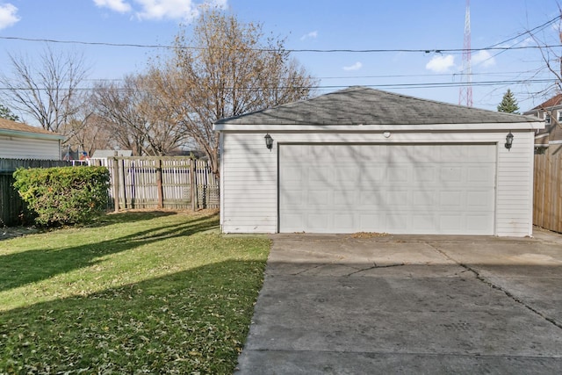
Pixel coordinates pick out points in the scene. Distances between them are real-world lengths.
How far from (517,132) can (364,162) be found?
3.20 m

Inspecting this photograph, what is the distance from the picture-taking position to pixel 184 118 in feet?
50.1

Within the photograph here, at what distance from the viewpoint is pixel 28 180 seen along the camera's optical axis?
9.01 metres

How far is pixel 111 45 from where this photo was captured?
44.9 feet

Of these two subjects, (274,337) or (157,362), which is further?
(274,337)

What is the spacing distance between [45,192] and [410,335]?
8.77 m

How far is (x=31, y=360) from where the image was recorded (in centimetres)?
282

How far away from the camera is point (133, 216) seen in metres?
11.6

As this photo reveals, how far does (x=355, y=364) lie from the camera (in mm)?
2883

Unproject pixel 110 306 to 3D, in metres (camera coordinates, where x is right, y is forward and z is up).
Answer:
(-1.75, 3.99, -1.21)

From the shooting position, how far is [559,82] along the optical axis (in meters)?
10.3

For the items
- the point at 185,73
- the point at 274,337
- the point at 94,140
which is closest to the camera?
the point at 274,337

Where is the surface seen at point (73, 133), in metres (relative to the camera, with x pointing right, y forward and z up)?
(-18.00, 33.81, 4.72)

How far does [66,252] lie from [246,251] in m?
3.07

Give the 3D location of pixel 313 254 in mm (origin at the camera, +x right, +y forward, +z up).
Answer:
(563, 6672, -1142)

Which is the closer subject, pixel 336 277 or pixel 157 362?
pixel 157 362

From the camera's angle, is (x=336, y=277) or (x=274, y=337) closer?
(x=274, y=337)

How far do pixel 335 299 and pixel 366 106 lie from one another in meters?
5.95

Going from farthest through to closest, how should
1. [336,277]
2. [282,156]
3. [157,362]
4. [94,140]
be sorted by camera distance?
[94,140] > [282,156] > [336,277] > [157,362]

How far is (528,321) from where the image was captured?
12.1 ft

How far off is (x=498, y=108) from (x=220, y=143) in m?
54.8

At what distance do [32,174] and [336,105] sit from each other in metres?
7.31

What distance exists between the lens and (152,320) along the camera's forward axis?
3.59 m
